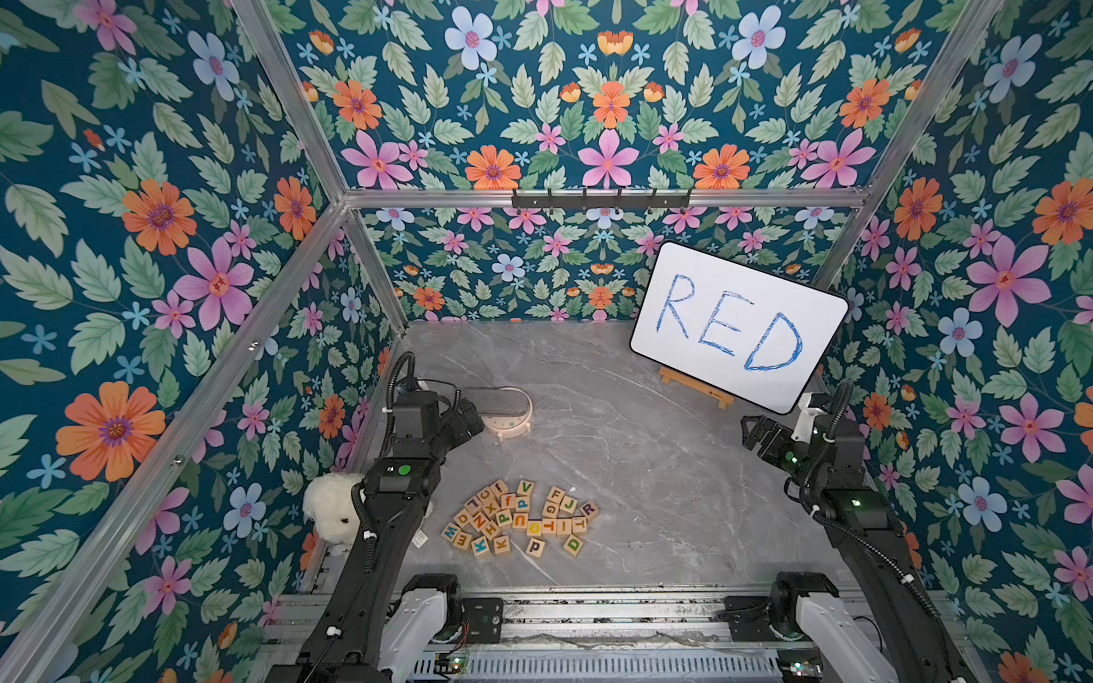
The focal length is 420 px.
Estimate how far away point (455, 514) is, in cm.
85.4
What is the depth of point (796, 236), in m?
1.052
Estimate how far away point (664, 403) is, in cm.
105.7
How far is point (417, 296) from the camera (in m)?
1.190
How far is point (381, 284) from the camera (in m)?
1.135
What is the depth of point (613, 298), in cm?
119.4
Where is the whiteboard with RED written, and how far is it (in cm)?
(758, 337), 94.7 cm
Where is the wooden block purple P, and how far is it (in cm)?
(535, 548), 81.0 cm
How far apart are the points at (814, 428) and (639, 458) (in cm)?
43.1
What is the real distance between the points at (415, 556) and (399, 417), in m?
0.405
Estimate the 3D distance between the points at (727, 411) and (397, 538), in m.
0.801
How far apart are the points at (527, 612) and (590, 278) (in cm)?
80.1
